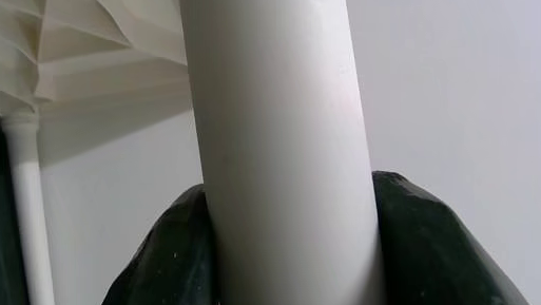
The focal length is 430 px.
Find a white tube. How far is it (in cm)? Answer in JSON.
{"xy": [279, 111], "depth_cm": 7.0}
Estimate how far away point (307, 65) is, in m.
0.071
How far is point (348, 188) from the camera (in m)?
0.071
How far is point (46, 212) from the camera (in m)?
0.610
